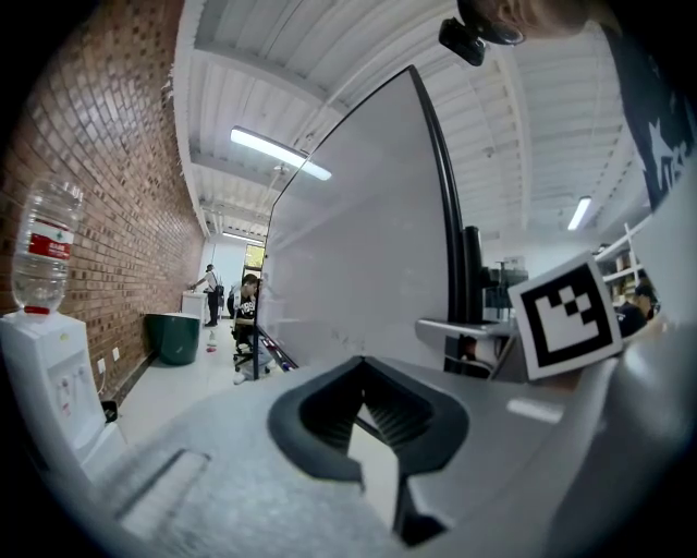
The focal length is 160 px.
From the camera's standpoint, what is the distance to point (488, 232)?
3051mm

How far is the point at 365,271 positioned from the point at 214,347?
2831 mm

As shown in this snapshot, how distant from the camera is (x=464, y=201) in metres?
2.226

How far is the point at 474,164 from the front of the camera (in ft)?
4.830

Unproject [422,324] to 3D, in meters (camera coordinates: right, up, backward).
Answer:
(0.072, -0.051, -0.163)

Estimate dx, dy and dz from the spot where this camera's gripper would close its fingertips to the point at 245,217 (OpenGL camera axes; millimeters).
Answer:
(-2211, 1243, -2764)

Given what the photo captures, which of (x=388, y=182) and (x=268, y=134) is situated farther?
(x=268, y=134)

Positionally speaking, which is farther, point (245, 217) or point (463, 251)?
point (245, 217)

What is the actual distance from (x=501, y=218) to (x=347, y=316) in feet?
12.307

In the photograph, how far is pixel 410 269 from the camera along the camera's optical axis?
19.3 cm

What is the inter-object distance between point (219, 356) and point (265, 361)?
0.965 m

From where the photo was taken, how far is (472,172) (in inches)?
63.68

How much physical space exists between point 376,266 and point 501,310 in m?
2.831

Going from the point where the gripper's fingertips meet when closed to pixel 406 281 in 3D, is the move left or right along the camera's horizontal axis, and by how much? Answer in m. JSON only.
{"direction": "right", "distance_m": 0.056}

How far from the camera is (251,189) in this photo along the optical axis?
2.239 m

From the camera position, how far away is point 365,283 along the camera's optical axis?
24.0 cm

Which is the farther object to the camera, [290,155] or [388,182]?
[290,155]

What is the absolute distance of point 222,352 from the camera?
179.6 cm

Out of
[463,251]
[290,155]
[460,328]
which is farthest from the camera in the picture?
[290,155]

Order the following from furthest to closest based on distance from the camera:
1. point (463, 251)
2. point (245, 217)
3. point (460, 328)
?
point (245, 217)
point (463, 251)
point (460, 328)

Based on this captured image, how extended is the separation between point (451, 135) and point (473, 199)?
1.319m

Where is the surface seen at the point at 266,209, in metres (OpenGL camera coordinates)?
(-1.749, 1.319, -2.912)

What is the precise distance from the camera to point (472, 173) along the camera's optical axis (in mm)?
1638

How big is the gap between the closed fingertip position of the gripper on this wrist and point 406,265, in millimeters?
123

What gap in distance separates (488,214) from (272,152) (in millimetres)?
3407

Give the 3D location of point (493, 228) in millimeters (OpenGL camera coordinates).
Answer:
(3000, 1023, -2822)
